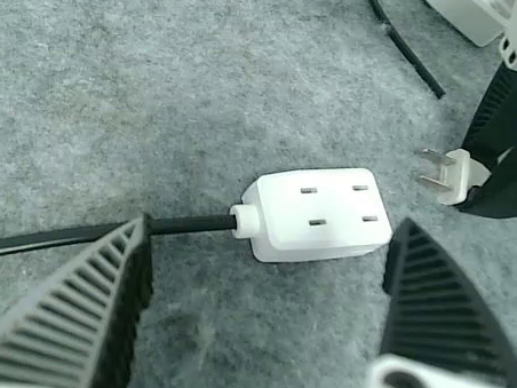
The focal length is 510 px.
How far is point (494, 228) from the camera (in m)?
0.221
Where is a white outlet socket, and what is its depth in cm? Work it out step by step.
Position in the image: (312, 215)
Edges: (237, 222), (385, 207)
Span in the image = √((385 − 237)² + (222 − 207)²) = 149 px
Real span ≈ 5.5 cm
Distance from the camera = focal length × real span / span in the image = 510 × 5.5 / 149 = 18.8 cm
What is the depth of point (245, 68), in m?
0.226
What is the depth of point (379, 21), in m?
0.265
